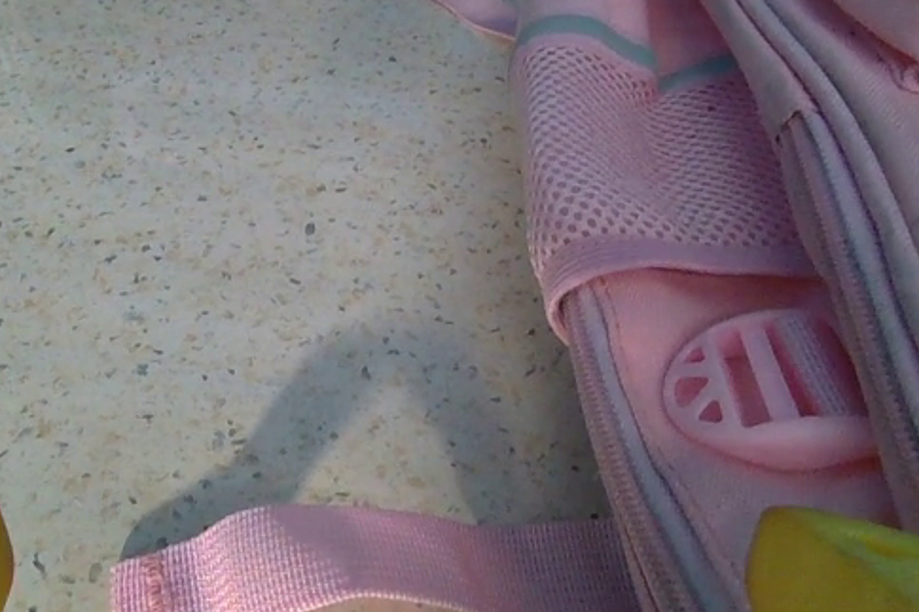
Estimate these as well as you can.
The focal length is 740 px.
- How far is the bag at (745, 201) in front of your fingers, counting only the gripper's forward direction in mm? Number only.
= 95
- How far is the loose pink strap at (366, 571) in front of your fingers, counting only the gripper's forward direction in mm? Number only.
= 46
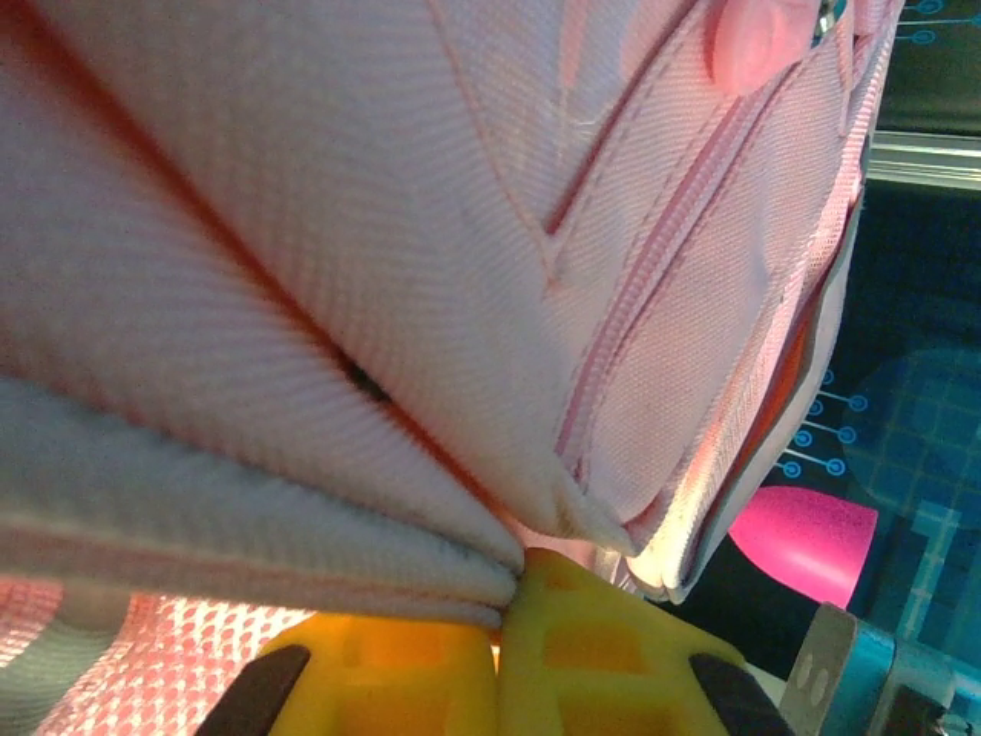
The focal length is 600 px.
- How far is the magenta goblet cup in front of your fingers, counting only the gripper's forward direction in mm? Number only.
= 280
